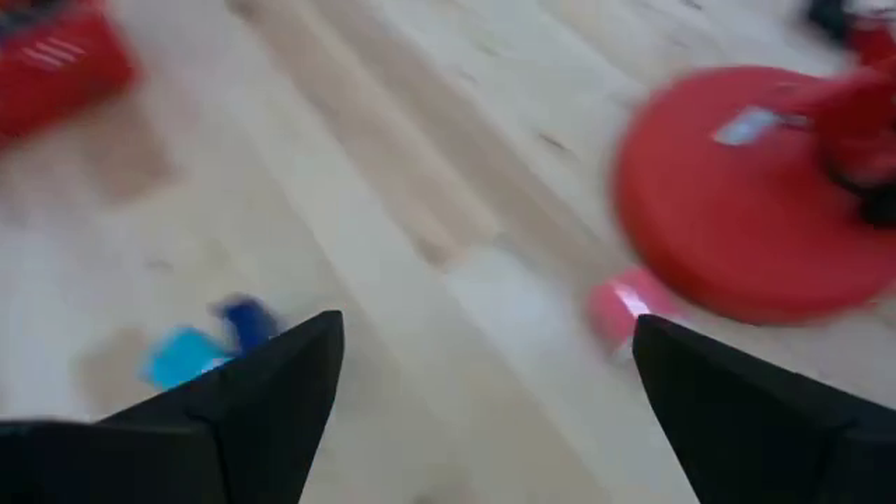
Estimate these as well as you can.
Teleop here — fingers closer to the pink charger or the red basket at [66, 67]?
Closer one's the pink charger.

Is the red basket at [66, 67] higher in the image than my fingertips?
Yes.

